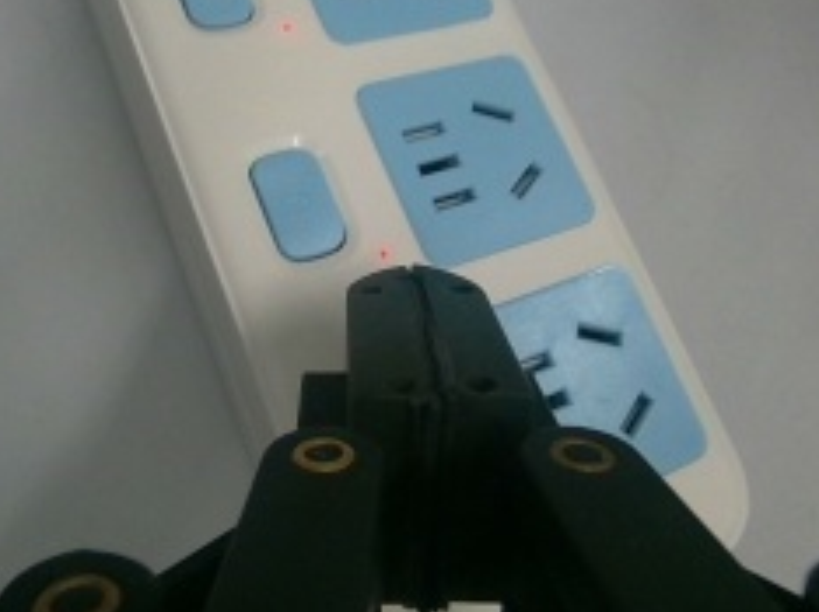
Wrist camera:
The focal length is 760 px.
How much jaw opening does the small blue switch located at <295, 201> require? Give it in inches. Answer in a sentence.
From the image, the width of the small blue switch located at <295, 201> is estimated at 0.4 inches.
For this image, determine the depth of the small blue switch located at <295, 201>. Give it in inches. Answer in a sentence.
As far as I can tell, the small blue switch located at <295, 201> is 4.7 inches from the camera.
What size is the small blue switch located at <295, 201> along its longest edge? Give it in inches. Answer in a sentence.
Measured along its longest side, the small blue switch located at <295, 201> is about 0.7 inches.
